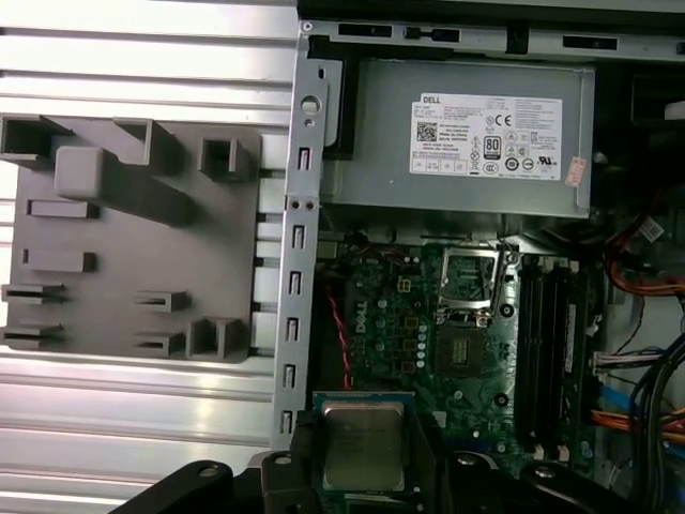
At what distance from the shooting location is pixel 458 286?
35.6cm

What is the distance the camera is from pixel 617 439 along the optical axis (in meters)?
0.349

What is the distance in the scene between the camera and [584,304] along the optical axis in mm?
318

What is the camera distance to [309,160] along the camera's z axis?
0.204m

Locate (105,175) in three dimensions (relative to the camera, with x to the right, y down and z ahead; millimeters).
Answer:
(-135, -50, 239)

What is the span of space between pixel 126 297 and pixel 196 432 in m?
0.134

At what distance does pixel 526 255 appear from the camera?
35.5cm

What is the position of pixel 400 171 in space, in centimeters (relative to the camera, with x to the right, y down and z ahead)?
(3.0, -4.7, 21.8)

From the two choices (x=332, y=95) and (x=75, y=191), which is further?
(x=75, y=191)

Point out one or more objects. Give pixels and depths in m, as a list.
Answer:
- socket [461,351]: 0.353 m
- chip [364,439]: 0.153 m
- grey power supply [471,134]: 0.218 m

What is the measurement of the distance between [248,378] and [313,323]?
0.192m

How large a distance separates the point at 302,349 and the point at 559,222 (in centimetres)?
15.6

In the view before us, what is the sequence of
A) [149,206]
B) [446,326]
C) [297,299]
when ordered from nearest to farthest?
[297,299], [149,206], [446,326]

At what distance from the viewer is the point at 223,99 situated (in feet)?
1.257

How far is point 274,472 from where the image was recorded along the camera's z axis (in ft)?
0.325

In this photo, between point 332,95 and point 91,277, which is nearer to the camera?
point 332,95

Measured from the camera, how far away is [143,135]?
361 mm

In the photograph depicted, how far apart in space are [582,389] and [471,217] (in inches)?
7.39
